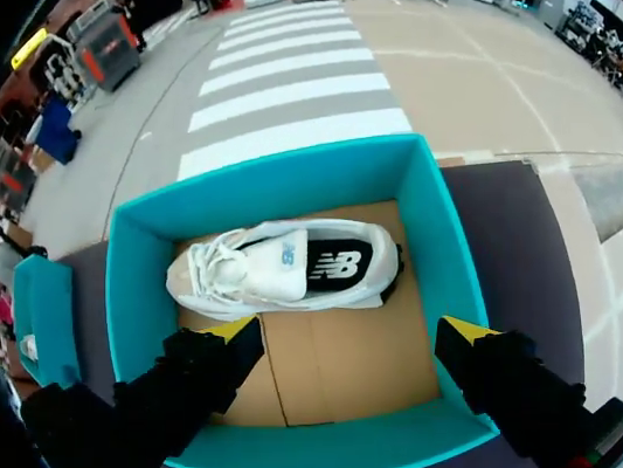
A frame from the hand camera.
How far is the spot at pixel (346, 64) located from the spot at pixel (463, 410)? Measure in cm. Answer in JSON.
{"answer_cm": 207.7}
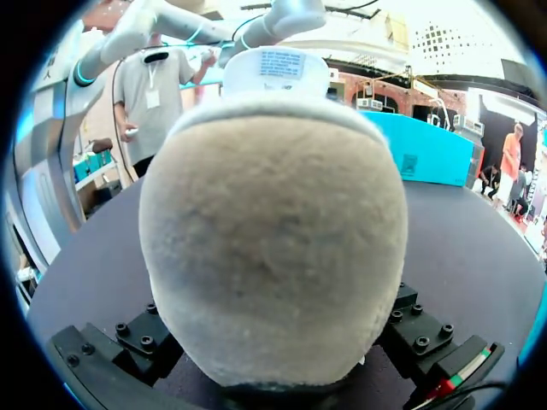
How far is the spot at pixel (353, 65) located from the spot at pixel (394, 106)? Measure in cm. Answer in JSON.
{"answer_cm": 184.5}
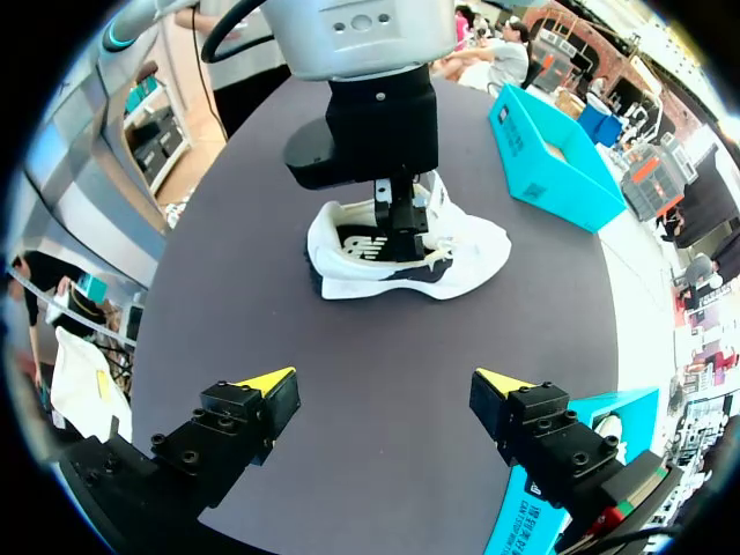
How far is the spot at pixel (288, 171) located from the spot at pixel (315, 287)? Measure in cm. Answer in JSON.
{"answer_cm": 23.5}
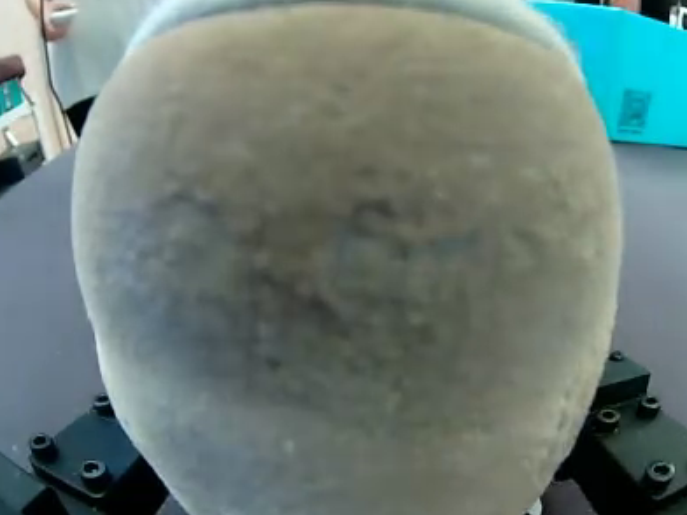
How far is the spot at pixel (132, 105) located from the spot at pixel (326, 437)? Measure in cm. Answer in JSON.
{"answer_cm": 4.7}
